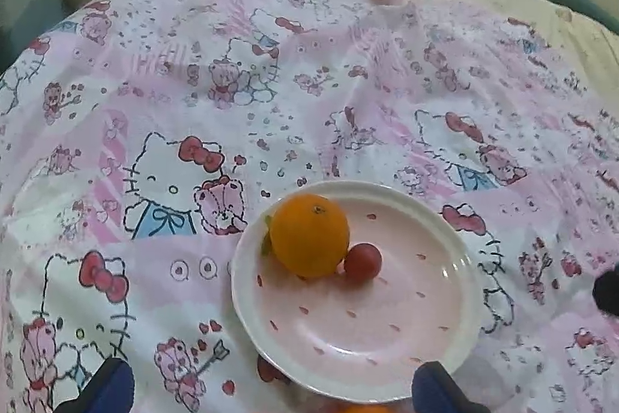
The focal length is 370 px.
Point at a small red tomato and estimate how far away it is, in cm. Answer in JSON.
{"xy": [364, 260], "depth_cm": 28.2}
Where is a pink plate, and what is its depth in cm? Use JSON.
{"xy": [344, 342], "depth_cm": 26.7}
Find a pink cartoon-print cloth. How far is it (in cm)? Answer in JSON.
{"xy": [144, 130], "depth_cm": 35.3}
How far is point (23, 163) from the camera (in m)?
0.310
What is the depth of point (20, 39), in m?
0.314
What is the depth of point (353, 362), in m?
0.255
